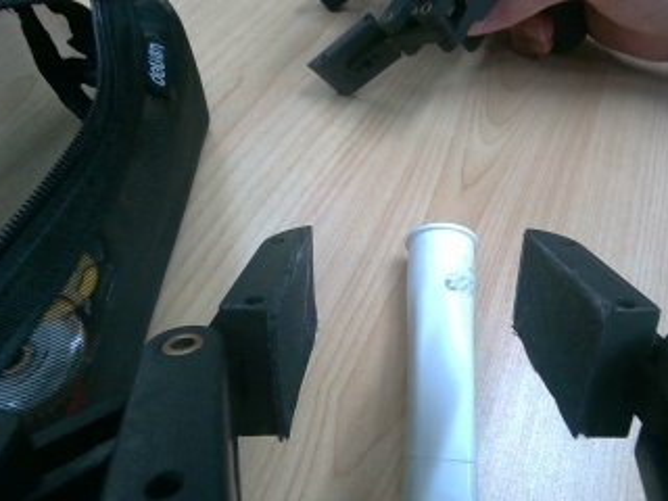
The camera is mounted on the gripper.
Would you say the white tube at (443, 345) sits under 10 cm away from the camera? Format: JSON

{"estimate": false}

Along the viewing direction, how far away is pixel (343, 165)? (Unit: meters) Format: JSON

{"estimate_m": 0.205}

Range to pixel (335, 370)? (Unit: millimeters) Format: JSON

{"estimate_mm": 157}

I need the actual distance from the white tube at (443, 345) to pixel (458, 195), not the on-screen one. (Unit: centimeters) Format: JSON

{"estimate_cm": 8.1}

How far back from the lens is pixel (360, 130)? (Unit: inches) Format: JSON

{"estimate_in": 8.5}

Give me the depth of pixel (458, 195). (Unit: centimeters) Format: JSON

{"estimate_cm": 19.5}

